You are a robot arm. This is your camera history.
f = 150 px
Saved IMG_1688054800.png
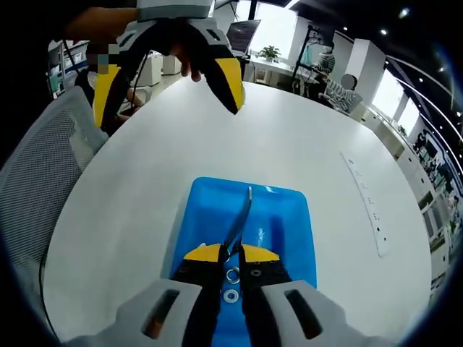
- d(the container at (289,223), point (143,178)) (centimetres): 21.2
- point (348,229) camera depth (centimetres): 19.0
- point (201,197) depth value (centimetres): 15.9
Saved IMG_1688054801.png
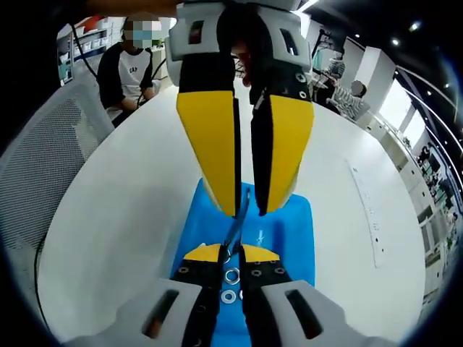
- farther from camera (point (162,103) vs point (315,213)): point (162,103)
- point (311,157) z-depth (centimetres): 30.0
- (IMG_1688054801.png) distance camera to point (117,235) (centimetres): 13.4
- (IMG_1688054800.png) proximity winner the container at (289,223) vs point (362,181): container at (289,223)
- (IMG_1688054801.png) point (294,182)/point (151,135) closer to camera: point (294,182)
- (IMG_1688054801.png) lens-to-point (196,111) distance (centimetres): 4.9
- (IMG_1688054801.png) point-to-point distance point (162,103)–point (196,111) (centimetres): 37.9
